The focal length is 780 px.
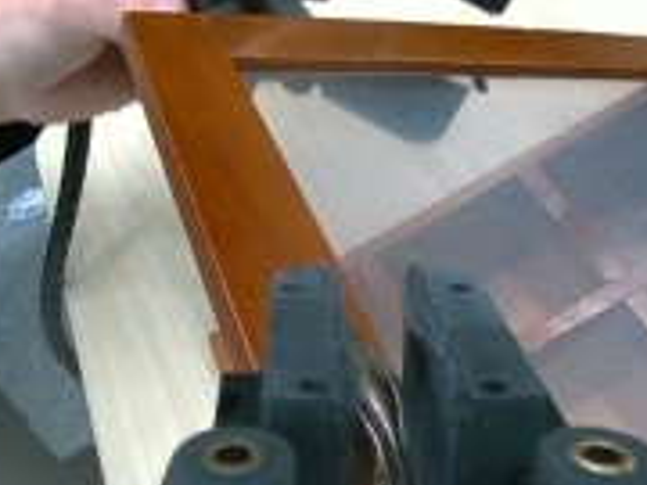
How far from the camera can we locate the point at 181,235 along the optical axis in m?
0.416

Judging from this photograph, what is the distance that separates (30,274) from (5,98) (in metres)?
1.507

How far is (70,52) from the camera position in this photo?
0.910 feet

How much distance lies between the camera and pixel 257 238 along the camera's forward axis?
6.40 inches

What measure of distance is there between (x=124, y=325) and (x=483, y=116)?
234 mm

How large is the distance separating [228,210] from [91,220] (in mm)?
310

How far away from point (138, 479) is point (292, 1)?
0.210m

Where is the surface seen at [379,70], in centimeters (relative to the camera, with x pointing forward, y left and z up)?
(23.0, -1.6, 5.0)

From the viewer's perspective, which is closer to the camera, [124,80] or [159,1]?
[159,1]

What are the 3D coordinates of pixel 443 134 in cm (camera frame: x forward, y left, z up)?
(21.7, -3.3, 2.9)

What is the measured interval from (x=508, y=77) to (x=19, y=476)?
51.2cm

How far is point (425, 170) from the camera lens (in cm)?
20.3

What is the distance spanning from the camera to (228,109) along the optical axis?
0.636ft

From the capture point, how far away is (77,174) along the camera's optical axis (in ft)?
1.265

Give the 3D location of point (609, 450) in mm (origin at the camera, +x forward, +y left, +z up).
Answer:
(71, -26, -19)

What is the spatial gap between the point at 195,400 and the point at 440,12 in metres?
0.251

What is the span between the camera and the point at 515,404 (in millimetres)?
76

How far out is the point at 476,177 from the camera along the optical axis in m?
0.208

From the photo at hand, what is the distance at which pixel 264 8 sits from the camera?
0.238 m
